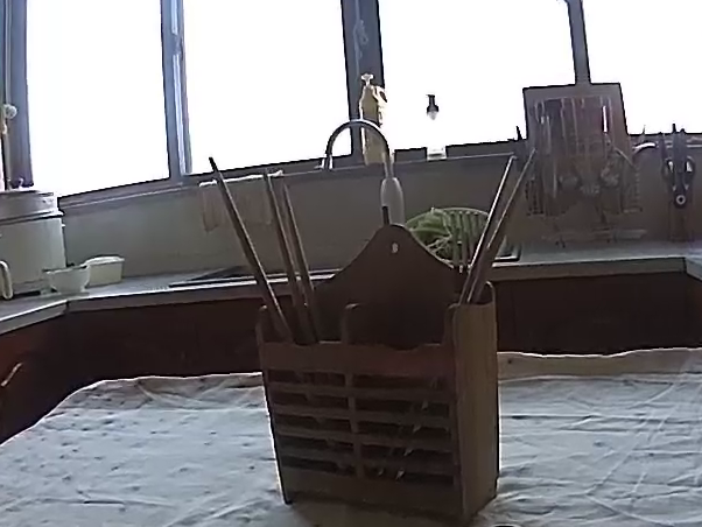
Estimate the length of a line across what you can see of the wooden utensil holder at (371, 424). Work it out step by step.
Real size ≈ 15.7 cm
Opposite edges: (272, 429), (496, 403)
Apparent size = √((496 - 272)² + (429 - 403)²) = 226 px
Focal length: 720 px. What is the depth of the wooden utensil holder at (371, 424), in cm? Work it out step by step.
Distance = focal length × real size / apparent size = 720 × 15.7 / 226 = 50.0 cm
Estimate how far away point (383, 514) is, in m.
0.467
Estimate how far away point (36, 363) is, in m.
1.497
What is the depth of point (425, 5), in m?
2.098
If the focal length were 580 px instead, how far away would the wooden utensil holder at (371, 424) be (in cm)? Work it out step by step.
Distance = focal length × real size / apparent size = 580 × 15.7 / 226 = 40.3 cm
